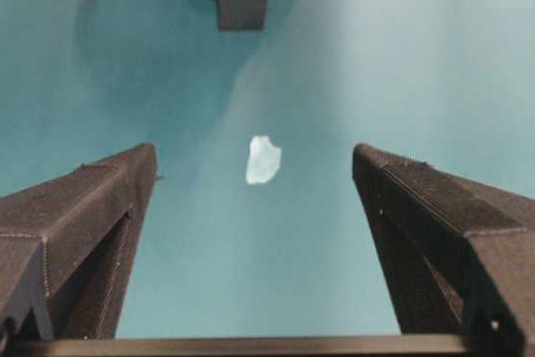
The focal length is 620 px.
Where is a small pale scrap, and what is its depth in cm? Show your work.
Position in the image: (264, 160)
Edge pixels: (261, 183), (267, 137)
Span in the image = sqrt((267 - 261)**2 + (183 - 137)**2) = 46 px
Physical span ~ 1.7 cm
Distance = focal length * physical span / span in the image = 620 * 1.7 / 46 = 22.9 cm
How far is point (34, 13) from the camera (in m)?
0.237
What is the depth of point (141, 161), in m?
0.148
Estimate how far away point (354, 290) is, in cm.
22.1
